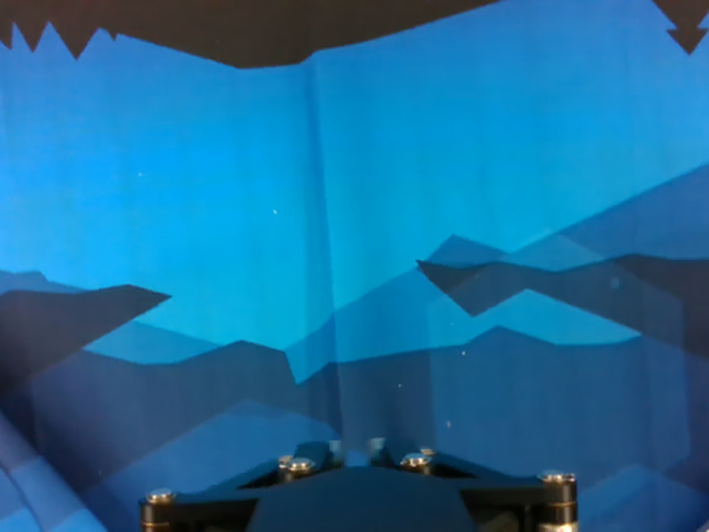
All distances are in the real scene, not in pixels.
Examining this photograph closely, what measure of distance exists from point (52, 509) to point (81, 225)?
0.182m

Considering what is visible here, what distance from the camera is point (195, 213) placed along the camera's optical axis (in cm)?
45.1

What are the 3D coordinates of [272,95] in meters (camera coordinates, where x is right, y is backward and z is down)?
(-0.055, -0.451, -0.114)

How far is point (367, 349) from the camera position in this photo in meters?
0.445

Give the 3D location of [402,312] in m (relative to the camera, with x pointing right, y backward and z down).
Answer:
(0.032, -0.446, 0.031)

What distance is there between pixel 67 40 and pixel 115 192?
108 millimetres

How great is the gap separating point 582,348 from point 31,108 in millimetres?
403

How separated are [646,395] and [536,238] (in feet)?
0.414

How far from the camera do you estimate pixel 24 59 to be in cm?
45.7

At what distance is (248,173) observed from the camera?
450 mm

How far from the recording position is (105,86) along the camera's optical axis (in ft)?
1.491

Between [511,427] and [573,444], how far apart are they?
0.139 ft

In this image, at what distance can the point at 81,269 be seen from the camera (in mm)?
453

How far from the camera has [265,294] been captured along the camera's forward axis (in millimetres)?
448

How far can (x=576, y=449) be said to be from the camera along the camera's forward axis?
441mm

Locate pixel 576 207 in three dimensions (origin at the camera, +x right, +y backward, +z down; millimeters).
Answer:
(148, -444, -39)

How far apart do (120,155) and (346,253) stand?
165mm

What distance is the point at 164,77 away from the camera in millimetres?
453
